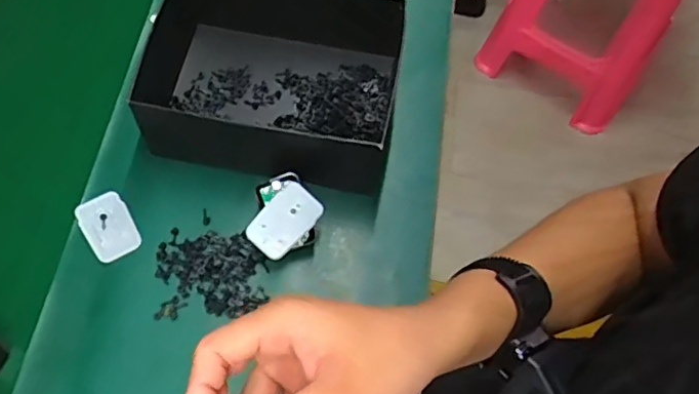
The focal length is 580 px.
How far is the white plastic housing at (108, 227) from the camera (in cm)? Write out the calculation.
Edges: (94, 197), (123, 257)
Physical size ~ 6.3 cm
Size in the image = sqrt((123 - 94)**2 + (257 - 197)**2) = 67 px
Depth = focal length * physical size / size in the image = 580 * 6.3 / 67 = 54.5 cm
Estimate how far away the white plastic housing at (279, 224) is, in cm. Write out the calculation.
Edges: (304, 187), (263, 255)
Physical size ~ 7.3 cm
Size in the image = sqrt((304 - 263)**2 + (255 - 187)**2) = 79 px
Depth = focal length * physical size / size in the image = 580 * 7.3 / 79 = 53.6 cm
